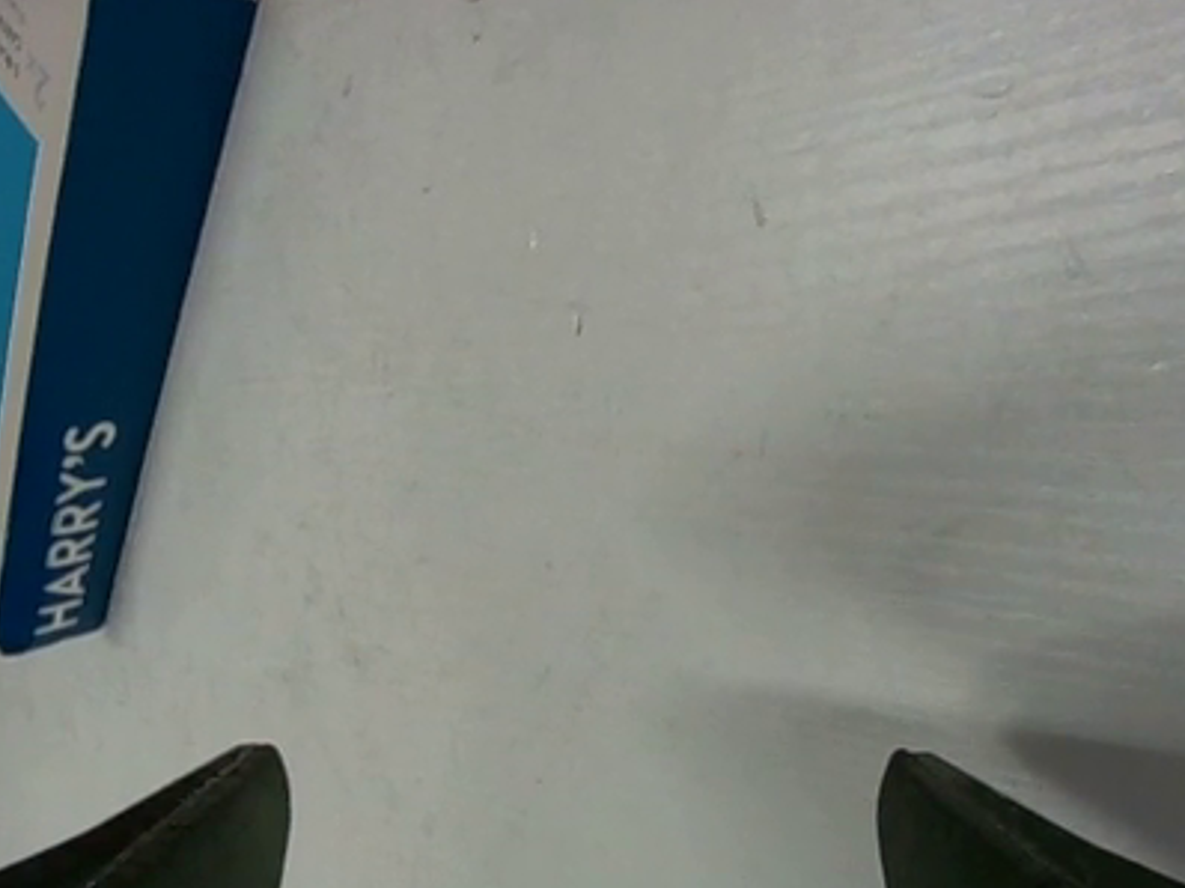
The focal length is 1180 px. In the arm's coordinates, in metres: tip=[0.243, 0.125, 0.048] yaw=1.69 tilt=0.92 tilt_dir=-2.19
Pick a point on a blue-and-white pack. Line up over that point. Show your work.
Blue-and-white pack: pixel (43, 43)
Spot straight below the gripper: (766, 666)
Error right in the image ≈ -0.149 m
Error up in the image ≈ 0.097 m
Image right, in the arm's axes = (cos(yaw), sin(yaw)) = (cos(1.69), sin(1.69)) = (-0.119, 0.993)
Image up, in the arm's axes = (-sin(yaw), cos(yaw)) = (-0.993, -0.119)
Move = error right · image right + error up · image up = -0.149 · (-0.119, 0.993) + 0.097 · (-0.993, -0.119) = (-0.079, -0.160) m
New position = tip + move = (0.243, 0.125) + (-0.079, -0.160) = (0.164, -0.035) m
Length of the move = √((-0.079)² + (-0.160)²) = 0.178 m
Lined up to begin with (within 0.02 m)? 0.178 ≥ 0.02, so no
